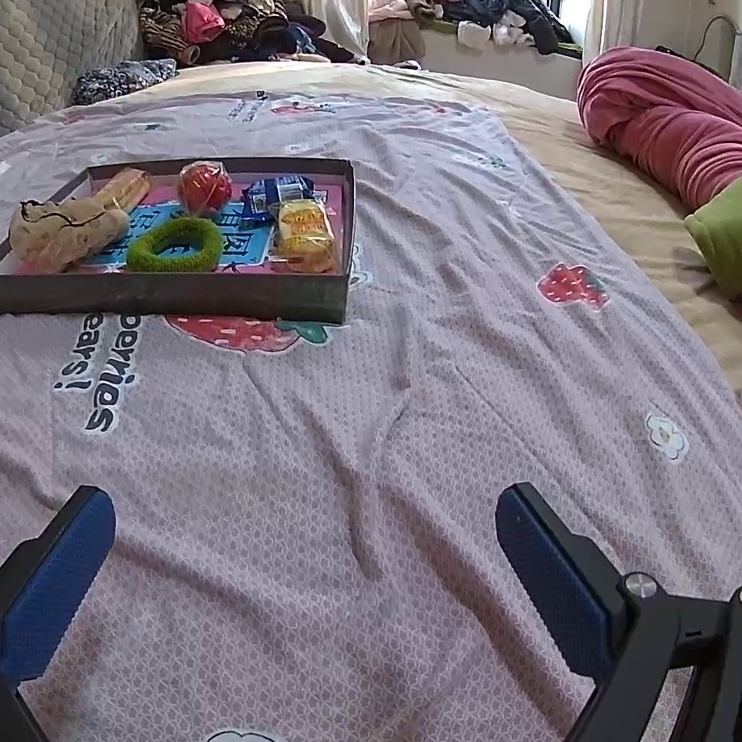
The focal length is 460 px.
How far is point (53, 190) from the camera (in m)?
0.492
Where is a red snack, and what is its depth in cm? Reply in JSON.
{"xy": [206, 187], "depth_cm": 37.3}
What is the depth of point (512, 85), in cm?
131.8
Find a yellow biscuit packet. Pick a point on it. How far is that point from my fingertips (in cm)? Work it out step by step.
Where the fingertips would meet: pixel (312, 482), depth ≈ 12.9 cm
Yellow biscuit packet: pixel (306, 244), depth ≈ 32.1 cm
Forward = object depth - fingertip depth = 32.1 - 12.9 = 19.2 cm
Right of the fingertips ≈ -0.2 cm
Down from the fingertips ≈ -11.5 cm
Straight-line distance = √(forward² + right² + down²) = √(19.2² + (-0.2)² + (-11.5)²) = 22.4 cm
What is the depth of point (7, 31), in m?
0.752
